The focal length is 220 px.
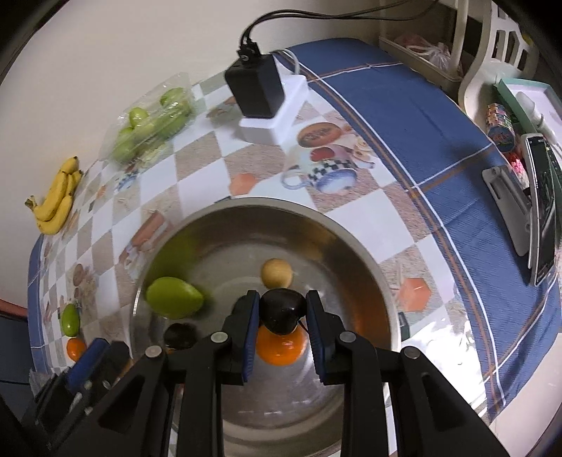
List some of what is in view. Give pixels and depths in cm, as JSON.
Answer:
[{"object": "small tan fruit", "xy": [276, 272], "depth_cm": 16.5}, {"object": "steel bowl", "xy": [354, 246], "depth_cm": 14.6}, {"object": "desk", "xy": [404, 116], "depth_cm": 21.0}, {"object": "green mango", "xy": [174, 297], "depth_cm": 16.7}]

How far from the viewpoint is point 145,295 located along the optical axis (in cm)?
18.0

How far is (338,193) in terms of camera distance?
0.647 feet

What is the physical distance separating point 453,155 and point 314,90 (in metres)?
0.208

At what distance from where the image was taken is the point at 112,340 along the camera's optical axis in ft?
0.666

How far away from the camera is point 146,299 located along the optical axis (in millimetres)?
171

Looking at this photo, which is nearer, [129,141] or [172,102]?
[172,102]

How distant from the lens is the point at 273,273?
0.544 feet

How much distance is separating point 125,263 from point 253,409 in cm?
23.1

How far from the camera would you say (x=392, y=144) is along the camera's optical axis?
0.201 meters

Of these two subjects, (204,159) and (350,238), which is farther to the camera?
(204,159)

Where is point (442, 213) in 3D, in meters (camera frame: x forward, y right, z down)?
(0.168, 0.161, -0.029)

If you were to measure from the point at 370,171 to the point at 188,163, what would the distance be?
22.2 cm

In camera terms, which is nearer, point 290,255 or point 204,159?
point 290,255

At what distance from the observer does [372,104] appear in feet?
0.739

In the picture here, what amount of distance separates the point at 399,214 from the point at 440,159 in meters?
0.101

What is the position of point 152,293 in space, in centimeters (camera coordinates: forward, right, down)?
(16.8, -11.6, 4.7)

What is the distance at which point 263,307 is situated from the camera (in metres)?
0.112
